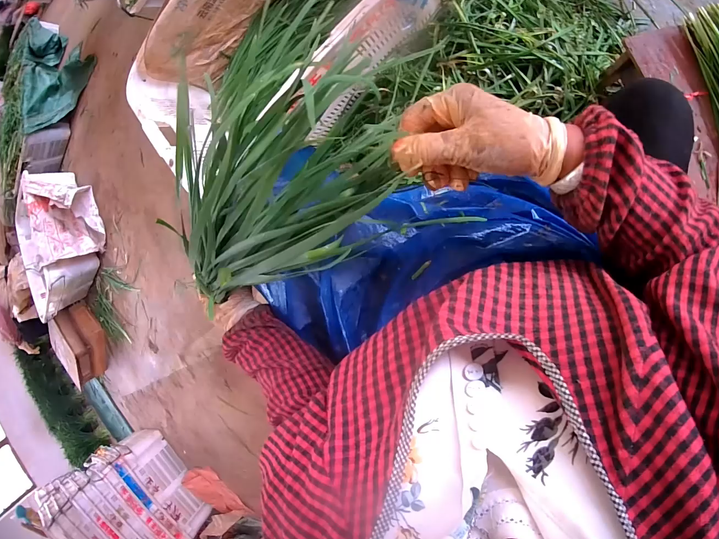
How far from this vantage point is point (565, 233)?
31.5 cm

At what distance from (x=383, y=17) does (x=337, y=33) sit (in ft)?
0.39

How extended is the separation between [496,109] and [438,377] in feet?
0.62

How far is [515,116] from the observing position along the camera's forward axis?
19.4cm

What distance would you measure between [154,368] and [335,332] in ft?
4.72

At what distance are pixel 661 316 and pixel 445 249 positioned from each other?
235mm

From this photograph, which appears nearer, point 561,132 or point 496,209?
point 561,132

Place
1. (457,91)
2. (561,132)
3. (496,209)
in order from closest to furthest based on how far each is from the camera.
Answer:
(561,132), (457,91), (496,209)

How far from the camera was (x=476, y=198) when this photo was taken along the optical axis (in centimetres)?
42.0

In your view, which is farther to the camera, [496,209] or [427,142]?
[496,209]

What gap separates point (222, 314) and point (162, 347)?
1135mm

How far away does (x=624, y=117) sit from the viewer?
0.28m

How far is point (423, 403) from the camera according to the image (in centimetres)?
20.8

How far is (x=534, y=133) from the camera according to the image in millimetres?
189

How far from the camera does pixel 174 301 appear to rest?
1178 millimetres

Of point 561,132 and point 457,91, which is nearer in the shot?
point 561,132

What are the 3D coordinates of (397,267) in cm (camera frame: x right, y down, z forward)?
(4.5, -0.3, 40.4)

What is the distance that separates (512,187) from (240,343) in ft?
1.35

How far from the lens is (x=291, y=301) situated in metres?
0.42

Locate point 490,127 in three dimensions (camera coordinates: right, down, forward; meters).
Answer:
(0.085, -0.095, 0.198)

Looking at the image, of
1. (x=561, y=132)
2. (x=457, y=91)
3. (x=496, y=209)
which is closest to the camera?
(x=561, y=132)

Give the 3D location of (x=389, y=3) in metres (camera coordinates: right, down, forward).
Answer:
(0.029, -0.426, 0.417)

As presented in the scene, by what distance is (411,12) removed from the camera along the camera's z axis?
19.17 inches
